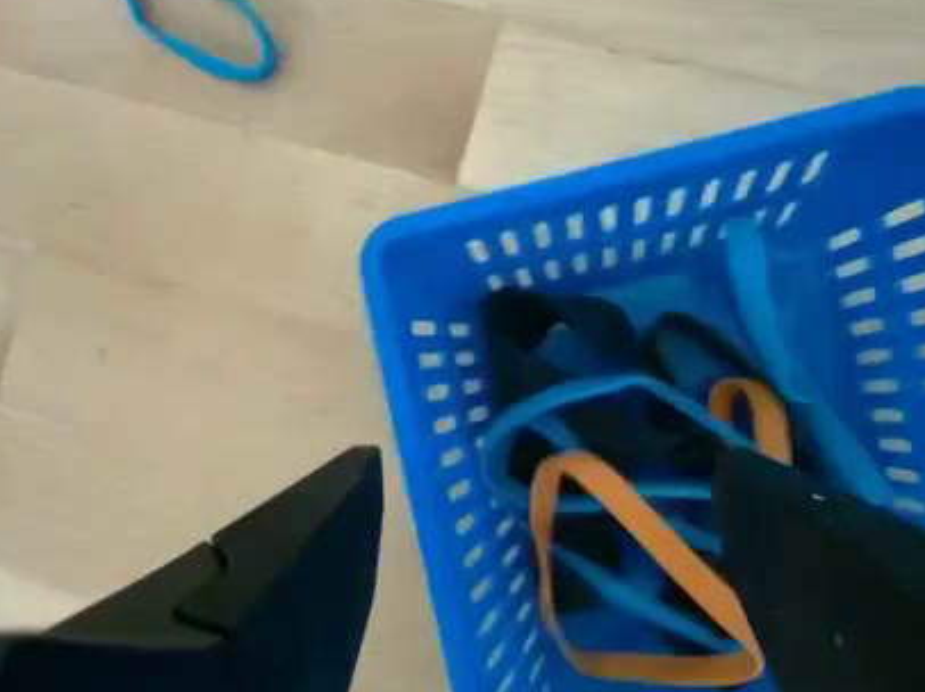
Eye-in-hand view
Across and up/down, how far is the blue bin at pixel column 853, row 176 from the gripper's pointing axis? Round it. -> right by 7 cm; up by 4 cm
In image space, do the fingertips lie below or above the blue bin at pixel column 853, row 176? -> below
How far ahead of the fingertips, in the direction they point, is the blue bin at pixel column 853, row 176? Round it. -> 6 cm
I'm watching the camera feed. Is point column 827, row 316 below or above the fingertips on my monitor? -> above
